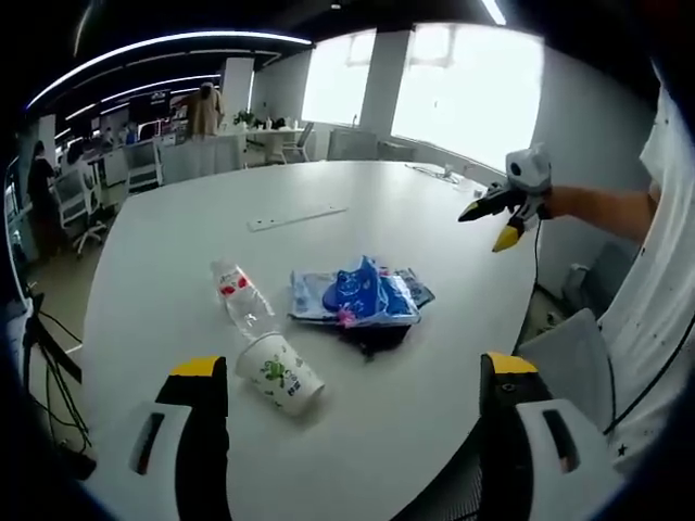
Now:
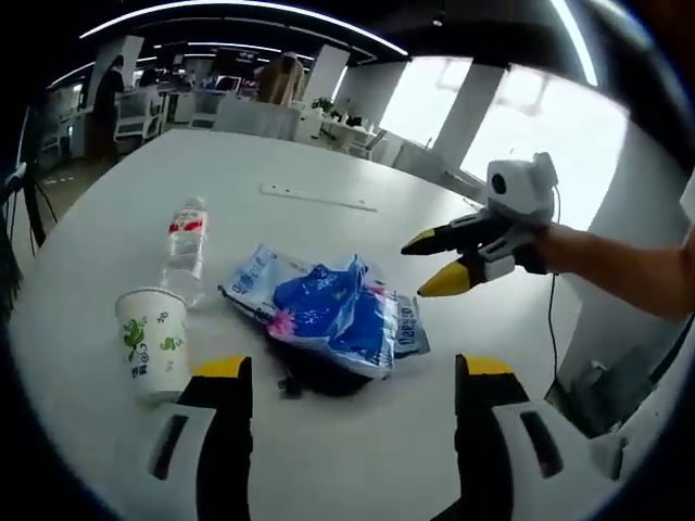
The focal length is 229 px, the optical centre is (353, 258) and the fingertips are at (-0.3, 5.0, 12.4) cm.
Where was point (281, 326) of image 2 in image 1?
[348, 319]
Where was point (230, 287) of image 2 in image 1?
[294, 311]
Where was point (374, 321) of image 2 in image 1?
[394, 293]
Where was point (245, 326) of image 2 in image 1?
[317, 332]
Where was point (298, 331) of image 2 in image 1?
[359, 316]
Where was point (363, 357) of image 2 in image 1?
[403, 314]
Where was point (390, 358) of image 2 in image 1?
[415, 310]
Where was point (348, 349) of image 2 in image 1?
[394, 313]
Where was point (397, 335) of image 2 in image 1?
[412, 296]
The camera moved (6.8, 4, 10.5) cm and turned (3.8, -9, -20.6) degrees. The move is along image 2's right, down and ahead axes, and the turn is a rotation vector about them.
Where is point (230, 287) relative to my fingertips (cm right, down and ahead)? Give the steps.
Match in image 1: (294, 311)
Lens distortion: too large to triangulate
Depth ≈ 21.0 cm
Right of the camera ≈ -12.7 cm
Down from the camera ≈ 3.0 cm
Offset = (right, down, depth) - fingertips = (-12.7, 3.0, 21.0) - (-0.3, 5.0, 12.4) = (-12.4, -2.0, 8.6) cm
Between the fingers? no
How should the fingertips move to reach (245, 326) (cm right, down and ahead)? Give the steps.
Match in image 1: (317, 332)
Lens distortion: too large to triangulate
Depth ≈ 20.8 cm
Right of the camera ≈ -11.0 cm
Down from the camera ≈ 7.0 cm
Offset = (right, down, depth) - fingertips = (-11.0, 7.0, 20.8) - (-0.3, 5.0, 12.4) = (-10.7, 2.0, 8.4) cm
Between the fingers? no
